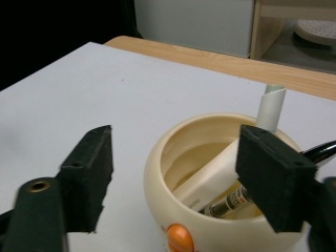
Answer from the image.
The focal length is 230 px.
camera depth of the surface at column 143, row 228 - 21.5 centimetres.
range the surface at column 44, row 81 to the surface at column 143, row 228 - 38.9 centimetres.
front-most of the surface at column 284, row 22, the surface at column 225, row 229 - The surface at column 225, row 229.
